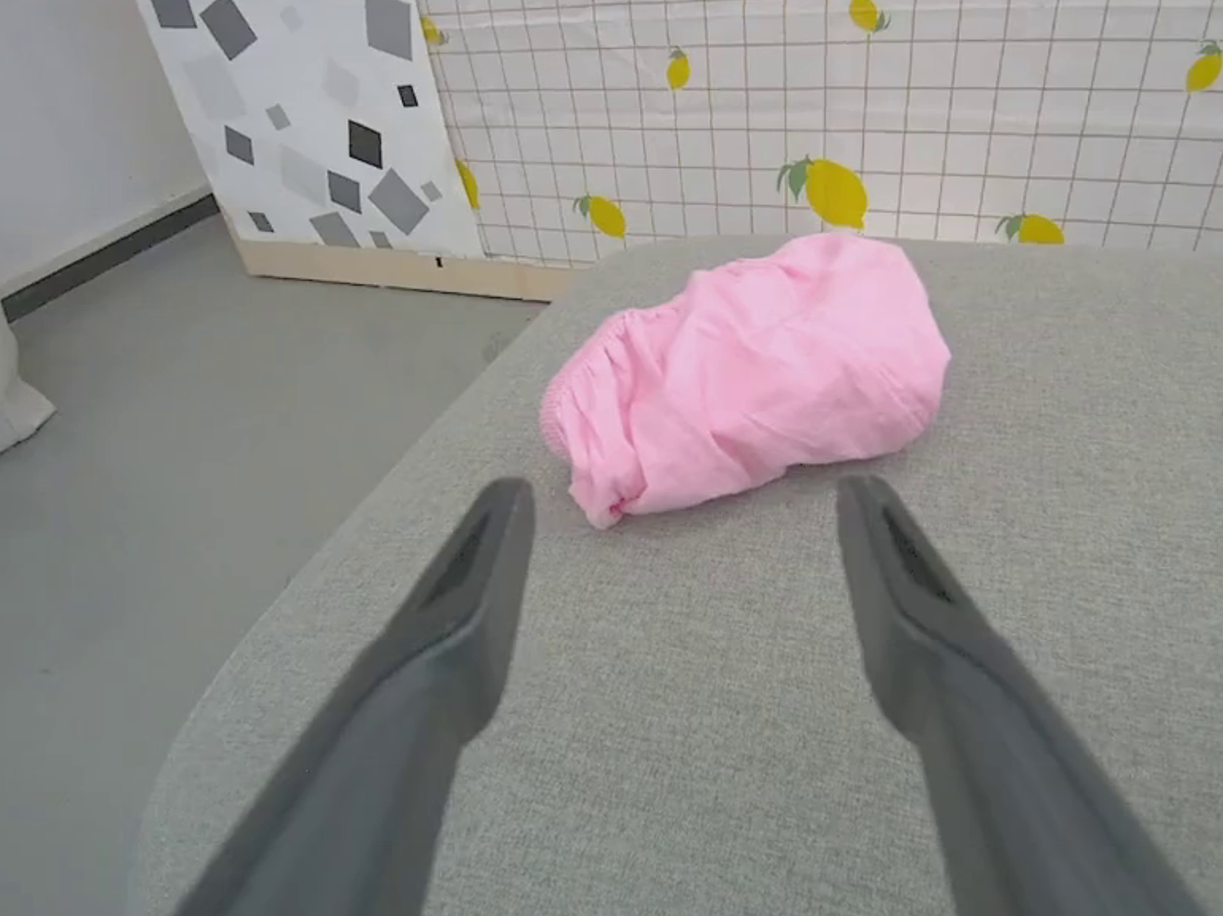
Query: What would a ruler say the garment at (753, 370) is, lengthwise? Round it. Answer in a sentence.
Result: That's around 6 inches.
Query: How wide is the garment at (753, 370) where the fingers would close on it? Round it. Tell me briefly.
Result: Looks like 4 inches.
